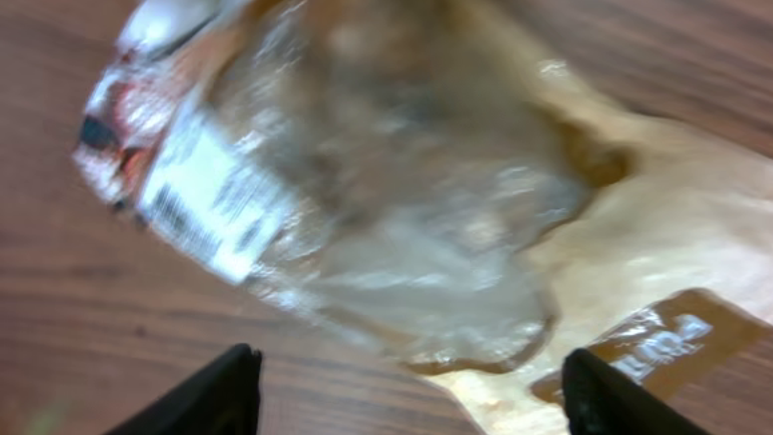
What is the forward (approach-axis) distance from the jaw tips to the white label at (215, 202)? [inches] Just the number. 1.2
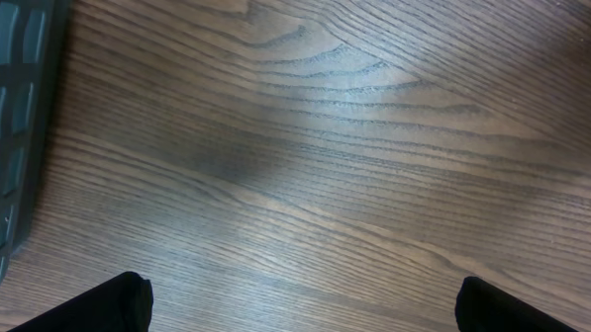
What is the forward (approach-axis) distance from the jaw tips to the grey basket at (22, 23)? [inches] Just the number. 3.5
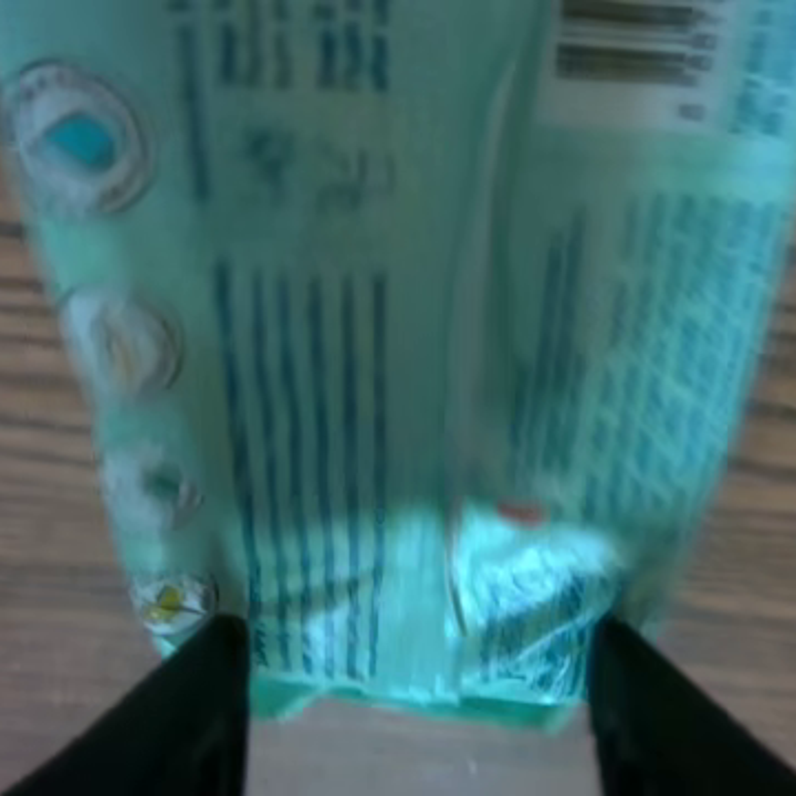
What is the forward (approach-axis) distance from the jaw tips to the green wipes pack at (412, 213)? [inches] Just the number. 0.7
